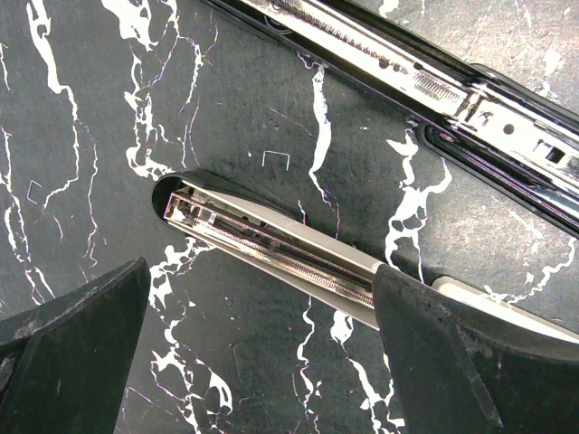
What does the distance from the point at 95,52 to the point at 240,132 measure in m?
0.086

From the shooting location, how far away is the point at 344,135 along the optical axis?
0.593 ft

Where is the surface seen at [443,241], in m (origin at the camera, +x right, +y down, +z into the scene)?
(0.071, 0.012, 0.185)

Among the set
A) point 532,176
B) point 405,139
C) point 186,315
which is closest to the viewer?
point 532,176

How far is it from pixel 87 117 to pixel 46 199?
5.9 centimetres

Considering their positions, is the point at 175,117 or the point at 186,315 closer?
the point at 175,117

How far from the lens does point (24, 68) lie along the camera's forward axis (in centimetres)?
20.3

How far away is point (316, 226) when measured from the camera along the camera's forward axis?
0.195 meters

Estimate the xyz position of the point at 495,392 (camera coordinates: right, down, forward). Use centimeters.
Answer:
(3.7, 3.1, 7.1)

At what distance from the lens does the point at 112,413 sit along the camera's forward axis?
0.111 m

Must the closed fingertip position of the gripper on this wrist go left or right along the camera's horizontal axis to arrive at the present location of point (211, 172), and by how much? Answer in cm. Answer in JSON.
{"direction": "left", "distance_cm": 2.8}

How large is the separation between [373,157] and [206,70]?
89mm

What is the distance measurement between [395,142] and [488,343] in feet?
0.385

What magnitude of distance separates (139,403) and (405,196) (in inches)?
8.37

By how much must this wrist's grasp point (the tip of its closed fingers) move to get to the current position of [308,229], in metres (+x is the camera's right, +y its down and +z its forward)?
(0.021, -0.013, 0.044)

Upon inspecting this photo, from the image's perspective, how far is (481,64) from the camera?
6.36 inches

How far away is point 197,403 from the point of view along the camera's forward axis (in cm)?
24.0

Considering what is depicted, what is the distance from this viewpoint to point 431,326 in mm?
97

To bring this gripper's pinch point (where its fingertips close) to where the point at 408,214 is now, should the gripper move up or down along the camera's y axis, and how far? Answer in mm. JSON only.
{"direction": "up", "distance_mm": 20}

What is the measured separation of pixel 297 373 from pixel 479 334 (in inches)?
6.15

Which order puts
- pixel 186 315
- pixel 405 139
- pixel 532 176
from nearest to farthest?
pixel 532 176, pixel 405 139, pixel 186 315

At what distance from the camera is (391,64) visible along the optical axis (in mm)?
150

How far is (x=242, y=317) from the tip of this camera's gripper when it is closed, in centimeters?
7.9

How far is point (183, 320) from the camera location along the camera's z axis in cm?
22.5

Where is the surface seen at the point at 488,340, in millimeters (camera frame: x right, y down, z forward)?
(38, 24, 77)

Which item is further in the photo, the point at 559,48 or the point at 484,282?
the point at 484,282

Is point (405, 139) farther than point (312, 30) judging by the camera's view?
Yes
